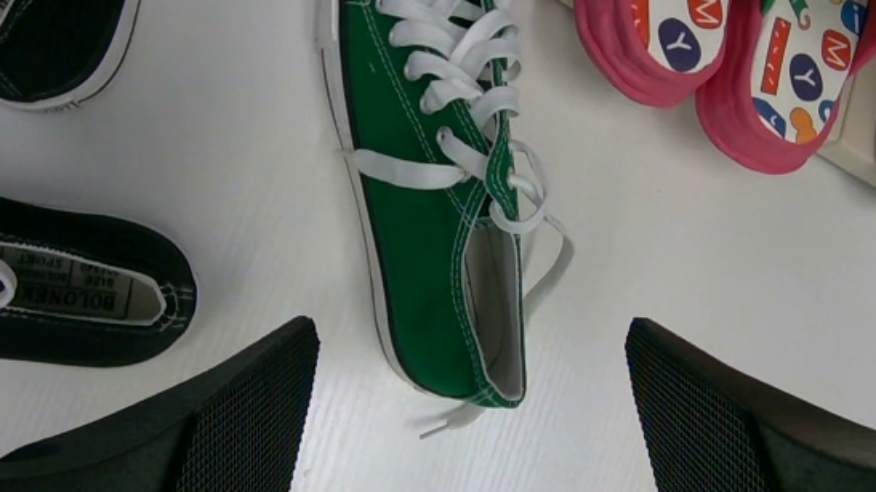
### Reading the image from right to left, which do you come to first, the black sneaker at x=72, y=289 or the green white-laced sneaker at x=417, y=29?
[A] the green white-laced sneaker [B] the black sneaker
[A] the green white-laced sneaker

### If every pixel's y is replaced by the image height minus y, which side of the green white-laced sneaker at x=417, y=29 does the black sneaker at x=72, y=289 land on, right or left?
[A] right [B] left
[B] left

